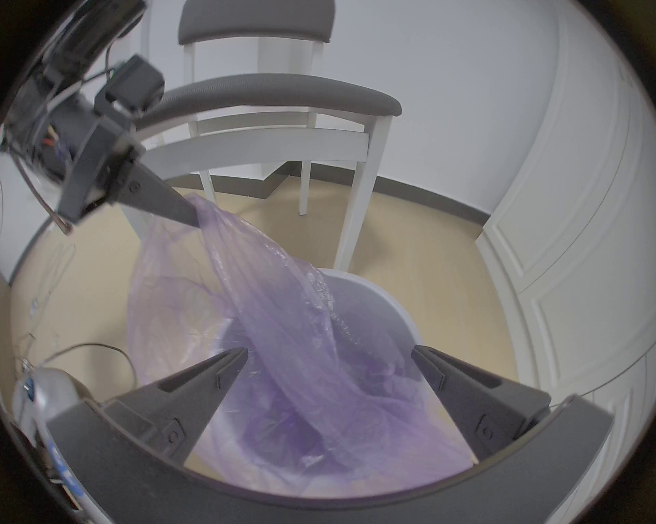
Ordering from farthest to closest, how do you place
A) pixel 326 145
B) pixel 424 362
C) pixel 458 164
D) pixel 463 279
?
pixel 458 164 → pixel 463 279 → pixel 326 145 → pixel 424 362

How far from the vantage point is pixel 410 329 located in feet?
0.614

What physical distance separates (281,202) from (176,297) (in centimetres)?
55.0

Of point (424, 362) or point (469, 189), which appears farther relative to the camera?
point (469, 189)

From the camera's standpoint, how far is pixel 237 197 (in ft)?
2.438

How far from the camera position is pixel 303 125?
436 millimetres

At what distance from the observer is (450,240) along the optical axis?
0.731m

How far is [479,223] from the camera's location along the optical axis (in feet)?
2.876

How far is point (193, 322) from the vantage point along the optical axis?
365 millimetres

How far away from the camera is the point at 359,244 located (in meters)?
0.630

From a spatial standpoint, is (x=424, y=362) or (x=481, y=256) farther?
(x=481, y=256)

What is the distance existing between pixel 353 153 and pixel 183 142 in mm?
207

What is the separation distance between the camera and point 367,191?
10.44 inches

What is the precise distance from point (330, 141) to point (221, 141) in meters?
0.128

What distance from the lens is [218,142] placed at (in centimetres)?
15.1

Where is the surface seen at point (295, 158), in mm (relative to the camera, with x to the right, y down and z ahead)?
(-40, -126, 194)

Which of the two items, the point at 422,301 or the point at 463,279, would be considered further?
the point at 463,279

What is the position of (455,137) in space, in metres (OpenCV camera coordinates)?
(0.597, -0.585, 0.603)

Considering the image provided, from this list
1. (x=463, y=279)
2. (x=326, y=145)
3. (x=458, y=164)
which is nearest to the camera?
(x=326, y=145)

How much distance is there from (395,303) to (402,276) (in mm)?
385

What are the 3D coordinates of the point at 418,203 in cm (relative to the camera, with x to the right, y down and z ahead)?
(51.1, -33.7, 90.6)

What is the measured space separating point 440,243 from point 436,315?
1.254 feet

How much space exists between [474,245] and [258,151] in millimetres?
1001
